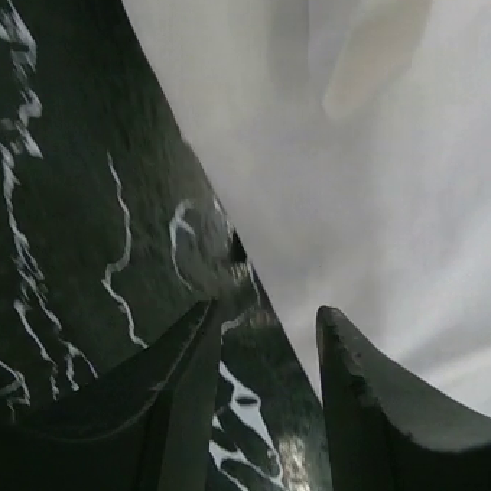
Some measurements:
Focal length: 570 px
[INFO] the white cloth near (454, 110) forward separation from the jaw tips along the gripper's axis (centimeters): 3.4
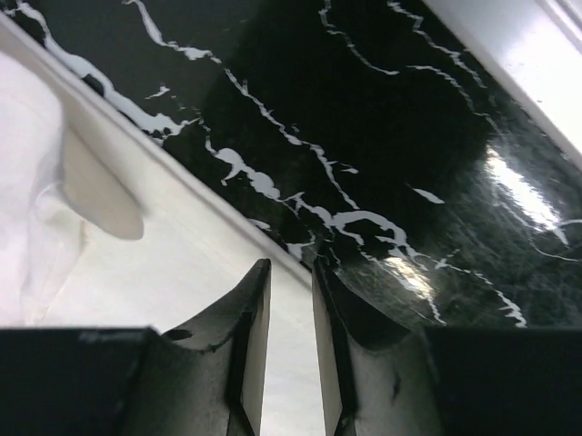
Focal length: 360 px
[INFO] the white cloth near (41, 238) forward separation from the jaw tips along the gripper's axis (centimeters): 2.2
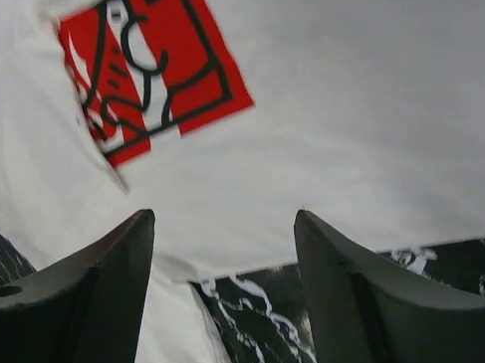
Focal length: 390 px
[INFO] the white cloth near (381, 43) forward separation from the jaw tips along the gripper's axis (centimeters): 9.8
